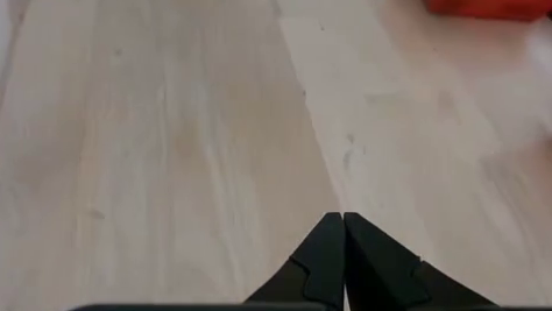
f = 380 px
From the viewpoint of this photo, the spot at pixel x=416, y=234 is 21.1 centimeters away.
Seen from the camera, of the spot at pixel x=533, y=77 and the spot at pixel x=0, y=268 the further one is the spot at pixel x=533, y=77.
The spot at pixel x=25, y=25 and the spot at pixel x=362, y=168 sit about 25.2 centimeters from each other.
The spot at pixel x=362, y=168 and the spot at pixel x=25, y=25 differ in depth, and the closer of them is the spot at pixel x=362, y=168.
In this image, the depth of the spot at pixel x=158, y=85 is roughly 25.7 centimeters.
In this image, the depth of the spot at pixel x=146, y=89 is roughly 25.5 centimeters.
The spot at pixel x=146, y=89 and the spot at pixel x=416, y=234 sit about 19.2 centimeters from each other.
